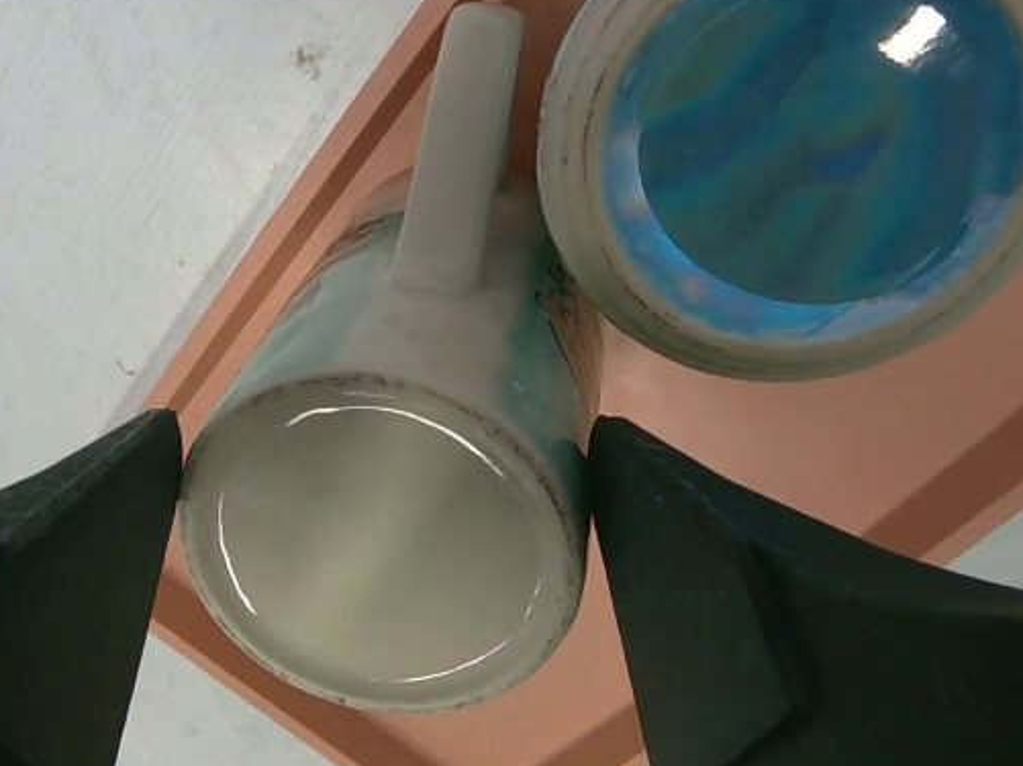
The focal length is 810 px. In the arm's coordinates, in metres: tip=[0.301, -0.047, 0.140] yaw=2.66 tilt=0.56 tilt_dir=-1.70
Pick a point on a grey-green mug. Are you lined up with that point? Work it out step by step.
Grey-green mug: at (384, 554)
Spot straight below the gripper: (384, 427)
Gap right in the image ~ 0.004 m
Gap up in the image ~ -0.016 m
Image right, in the arm's axes = (cos(yaw), sin(yaw)) = (cos(2.66), sin(2.66)) = (-0.886, 0.463)
Image up, in the arm's axes = (-sin(yaw), cos(yaw)) = (-0.463, -0.886)
Move = gap right * image right + gap up * image up = 0.004 * (-0.886, 0.463) + (-0.016) * (-0.463, -0.886) = (0.004, 0.016) m
Target = tip + move = (0.301, -0.047) + (0.004, 0.016) = (0.305, -0.031) m
Length of the move = sqrt(0.004**2 + 0.016**2) = 0.016 m
Lined up (within 0.02 m)? 0.016 < 0.02, so yes
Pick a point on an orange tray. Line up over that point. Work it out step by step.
Orange tray: at (895, 452)
Spot straight below the gripper: (384, 427)
Gap right in the image ~ 0.139 m
Gap up in the image ~ -0.057 m
Image right, in the arm's axes = (cos(yaw), sin(yaw)) = (cos(2.66), sin(2.66)) = (-0.886, 0.463)
Image up, in the arm's axes = (-sin(yaw), cos(yaw)) = (-0.463, -0.886)
Move = gap right * image right + gap up * image up = 0.139 * (-0.886, 0.463) + (-0.057) * (-0.463, -0.886) = (-0.097, 0.115) m
Target = tip + move = (0.301, -0.047) + (-0.097, 0.115) = (0.204, 0.068) m
Length of the move = sqrt((-0.097)**2 + 0.115**2) = 0.150 m
Lined up to begin with (within 0.02 m)? 0.150 >= 0.02, so no
